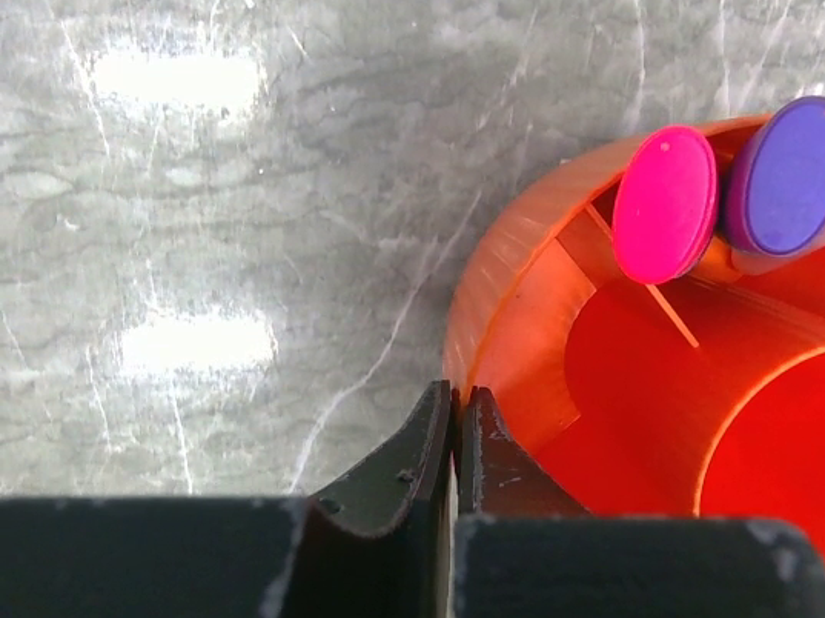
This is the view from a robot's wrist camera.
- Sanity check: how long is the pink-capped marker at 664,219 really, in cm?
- 2.9 cm
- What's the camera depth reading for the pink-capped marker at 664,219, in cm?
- 11.6 cm
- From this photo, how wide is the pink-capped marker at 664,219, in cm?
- 1.9 cm
